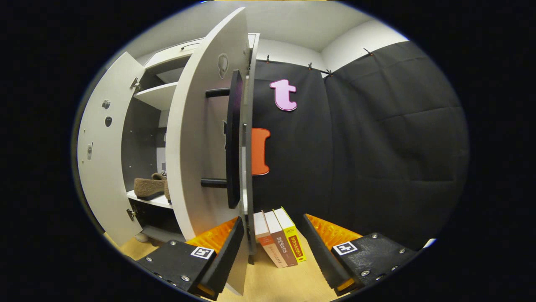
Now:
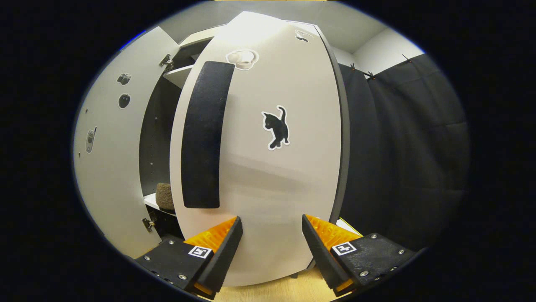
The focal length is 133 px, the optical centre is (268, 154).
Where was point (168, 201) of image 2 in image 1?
[142, 190]
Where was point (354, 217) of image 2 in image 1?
[312, 208]
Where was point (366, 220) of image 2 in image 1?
[327, 211]
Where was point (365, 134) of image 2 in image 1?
[314, 131]
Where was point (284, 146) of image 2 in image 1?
hidden
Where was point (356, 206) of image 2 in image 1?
[312, 198]
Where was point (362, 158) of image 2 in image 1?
[312, 153]
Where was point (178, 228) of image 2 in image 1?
[155, 220]
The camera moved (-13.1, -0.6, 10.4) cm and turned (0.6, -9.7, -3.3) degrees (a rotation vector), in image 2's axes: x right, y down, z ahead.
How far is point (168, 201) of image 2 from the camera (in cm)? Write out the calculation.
Same point in image 1: (142, 190)
Lens distortion: too large to triangulate
Depth by eye ≈ 19.8 cm
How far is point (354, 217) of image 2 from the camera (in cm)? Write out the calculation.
Same point in image 1: (312, 208)
Lens distortion: too large to triangulate
Depth by eye ≈ 58.1 cm
